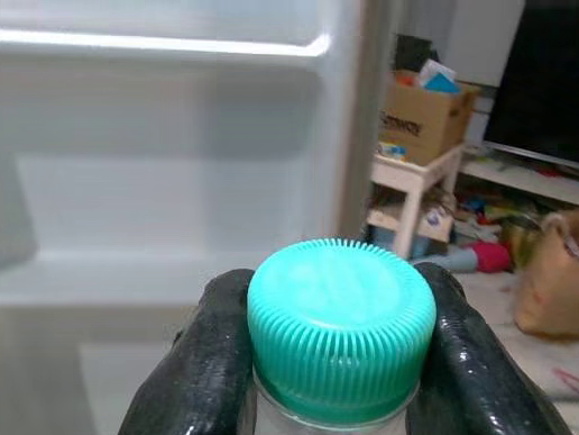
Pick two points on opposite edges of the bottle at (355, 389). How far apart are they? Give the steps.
Actual size ≈ 2.5 cm
Edges: (259, 388), (413, 391)
Size in the image = √((413 - 259)² + (391 - 388)²) = 154 px
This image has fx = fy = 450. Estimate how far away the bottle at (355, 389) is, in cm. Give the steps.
Depth = focal length · actual size / size in the image = 450 · 2.5 / 154 = 7.3 cm
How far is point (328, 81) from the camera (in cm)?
32.5
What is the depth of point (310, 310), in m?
0.070
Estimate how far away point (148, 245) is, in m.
0.447
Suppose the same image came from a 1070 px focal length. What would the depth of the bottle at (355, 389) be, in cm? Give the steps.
Depth = focal length · actual size / size in the image = 1070 · 2.5 / 154 = 17.4 cm
